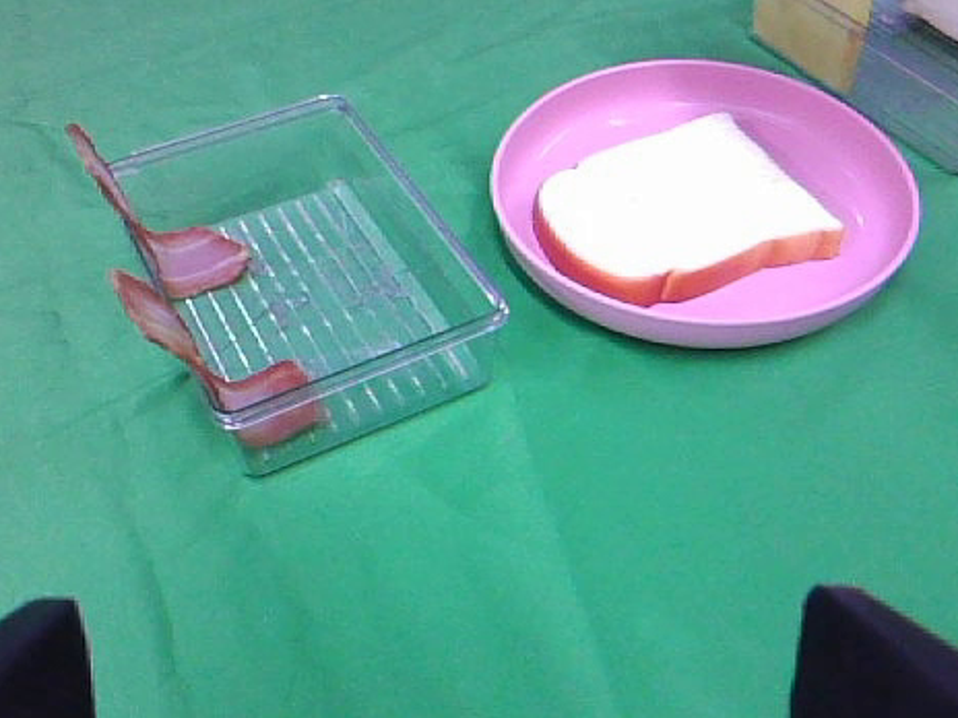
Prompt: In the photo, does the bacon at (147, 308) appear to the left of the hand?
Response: Yep.

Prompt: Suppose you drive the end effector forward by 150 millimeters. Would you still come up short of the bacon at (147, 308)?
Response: Yep.

